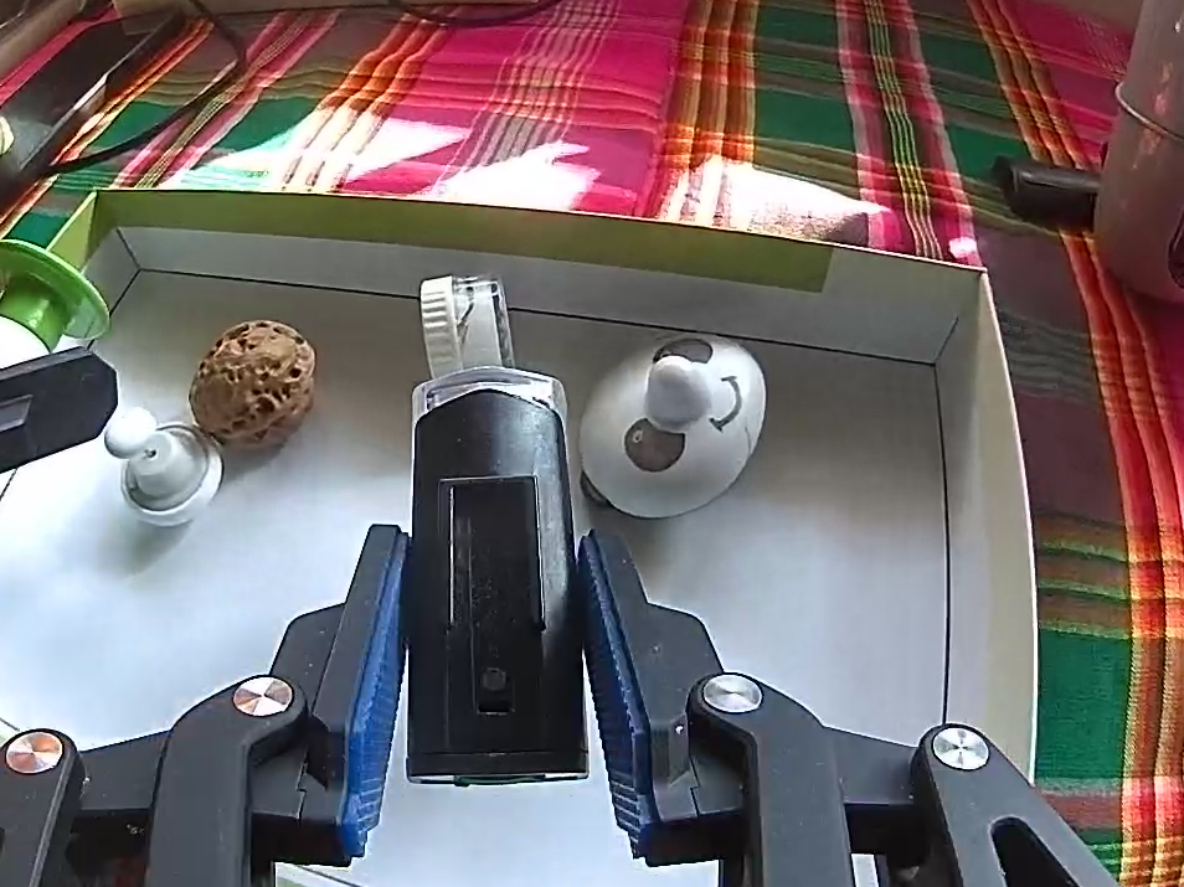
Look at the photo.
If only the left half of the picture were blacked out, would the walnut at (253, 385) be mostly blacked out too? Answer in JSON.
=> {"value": "yes"}
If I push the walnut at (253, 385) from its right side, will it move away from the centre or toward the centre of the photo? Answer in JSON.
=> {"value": "away from the centre"}
